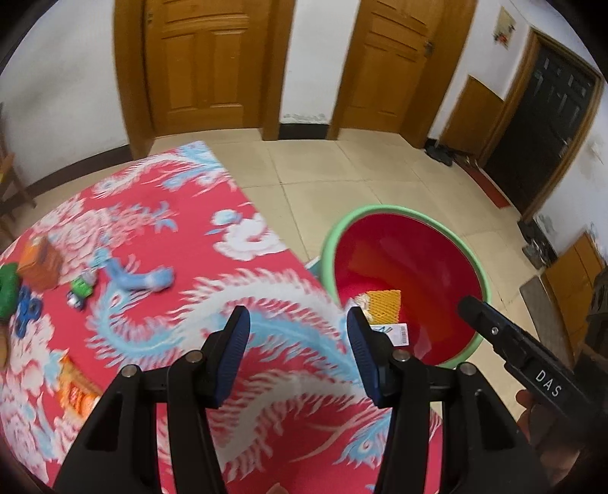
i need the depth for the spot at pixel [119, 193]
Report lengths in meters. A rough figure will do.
0.24
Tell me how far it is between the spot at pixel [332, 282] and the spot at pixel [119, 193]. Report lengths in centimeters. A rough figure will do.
31
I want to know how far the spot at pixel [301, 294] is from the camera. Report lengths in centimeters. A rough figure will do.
20
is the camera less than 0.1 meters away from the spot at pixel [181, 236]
no
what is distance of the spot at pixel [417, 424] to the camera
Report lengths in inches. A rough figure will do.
2
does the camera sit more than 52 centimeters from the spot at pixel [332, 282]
no
